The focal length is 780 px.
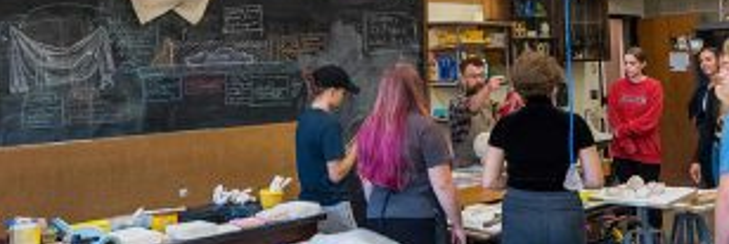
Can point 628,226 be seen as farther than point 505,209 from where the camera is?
Yes

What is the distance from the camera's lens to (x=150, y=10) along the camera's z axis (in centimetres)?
438

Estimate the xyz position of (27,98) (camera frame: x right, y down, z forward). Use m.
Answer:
(-1.56, -0.10, 4.02)

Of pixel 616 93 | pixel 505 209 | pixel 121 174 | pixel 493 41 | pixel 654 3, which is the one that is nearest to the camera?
pixel 505 209

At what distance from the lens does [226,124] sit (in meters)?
4.70

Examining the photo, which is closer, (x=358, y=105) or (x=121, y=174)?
(x=121, y=174)

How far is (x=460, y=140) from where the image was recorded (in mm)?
5588

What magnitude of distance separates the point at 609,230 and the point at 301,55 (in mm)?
2229

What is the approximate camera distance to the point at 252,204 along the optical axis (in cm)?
330

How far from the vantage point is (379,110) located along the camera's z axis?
115 inches

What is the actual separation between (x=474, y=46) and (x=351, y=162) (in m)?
2.64

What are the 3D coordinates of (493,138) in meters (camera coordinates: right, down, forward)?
(0.45, 0.06, 2.67)

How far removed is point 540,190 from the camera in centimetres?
256

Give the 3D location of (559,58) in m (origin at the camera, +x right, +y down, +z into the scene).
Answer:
(1.62, -0.53, 6.27)

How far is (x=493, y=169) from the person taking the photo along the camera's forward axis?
8.85 feet

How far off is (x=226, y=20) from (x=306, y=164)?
153 centimetres

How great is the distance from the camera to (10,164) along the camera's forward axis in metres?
3.76

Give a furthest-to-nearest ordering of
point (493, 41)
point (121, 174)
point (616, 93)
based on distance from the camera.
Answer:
1. point (493, 41)
2. point (616, 93)
3. point (121, 174)

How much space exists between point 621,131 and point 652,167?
305 millimetres

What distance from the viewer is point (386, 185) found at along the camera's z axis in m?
2.92

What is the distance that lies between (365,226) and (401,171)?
0.60 m

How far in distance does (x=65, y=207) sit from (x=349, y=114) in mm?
1927

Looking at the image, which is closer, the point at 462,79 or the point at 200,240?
the point at 200,240
